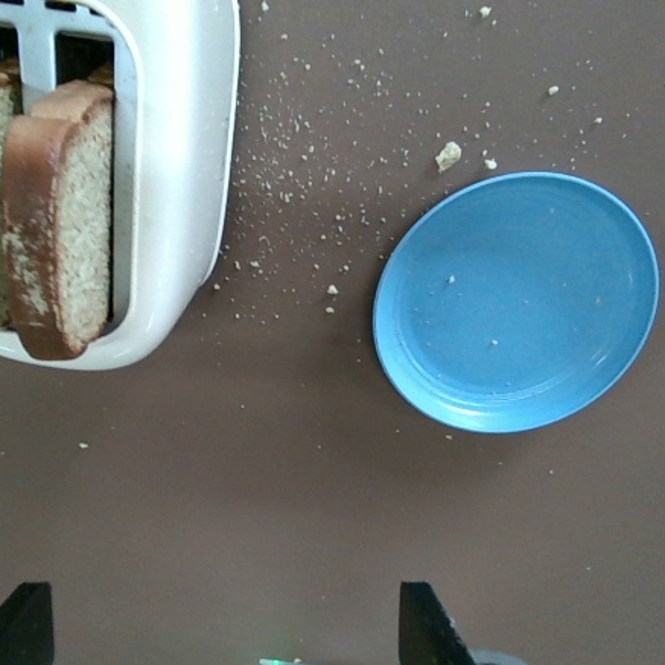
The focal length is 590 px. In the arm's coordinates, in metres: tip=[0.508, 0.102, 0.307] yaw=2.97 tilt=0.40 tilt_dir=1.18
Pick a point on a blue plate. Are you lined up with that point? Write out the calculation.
Blue plate: at (518, 300)
Going straight down, the gripper lands at: (286, 262)
Gap right in the image ≈ 0.172 m
Gap up in the image ≈ -0.027 m
Image right, in the arm's axes = (cos(yaw), sin(yaw)) = (cos(2.97), sin(2.97)) = (-0.985, 0.171)
Image up, in the arm's axes = (-sin(yaw), cos(yaw)) = (-0.171, -0.985)
Move = gap right × image right + gap up × image up = 0.172 × (-0.985, 0.171) + (-0.027) × (-0.171, -0.985) = (-0.165, 0.056) m
Goal = tip + move = (0.508, 0.102) + (-0.165, 0.056) = (0.343, 0.158) m
Distance to move = √((-0.165)² + 0.056²) = 0.174 m
Lined up (within 0.02 m)? 0.174 ≥ 0.02, so no
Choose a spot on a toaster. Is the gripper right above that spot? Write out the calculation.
Toaster: at (172, 152)
Going straight down, the gripper lands at: (286, 262)
Gap right in the image ≈ -0.042 m
Gap up in the image ≈ 0.097 m
Image right, in the arm's axes = (cos(yaw), sin(yaw)) = (cos(2.97), sin(2.97)) = (-0.985, 0.171)
Image up, in the arm's axes = (-sin(yaw), cos(yaw)) = (-0.171, -0.985)
Move = gap right × image right + gap up × image up = -0.042 × (-0.985, 0.171) + 0.097 × (-0.171, -0.985) = (0.025, -0.103) m
Goal = tip + move = (0.508, 0.102) + (0.025, -0.103) = (0.533, -0.001) m
Distance to move = √(0.025² + (-0.103)²) = 0.106 m
Lined up (within 0.02 m)? 0.106 ≥ 0.02, so no
